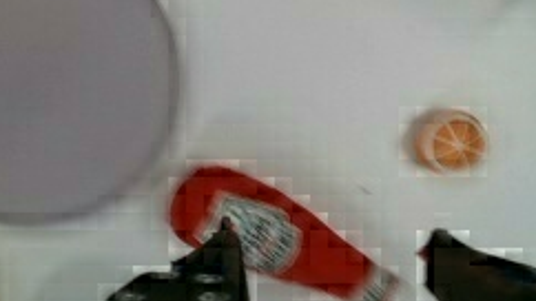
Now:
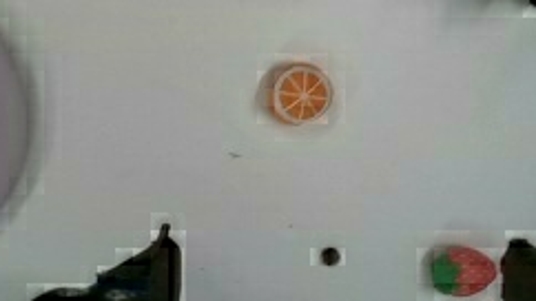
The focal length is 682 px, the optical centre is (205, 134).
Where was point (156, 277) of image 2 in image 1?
on the gripper
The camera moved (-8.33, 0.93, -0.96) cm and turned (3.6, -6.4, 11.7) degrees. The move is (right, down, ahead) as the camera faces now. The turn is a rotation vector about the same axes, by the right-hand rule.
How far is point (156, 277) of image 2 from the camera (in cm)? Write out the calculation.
Match in image 1: it moves with the camera, so can't triangulate
Depth ≈ 13.0 cm
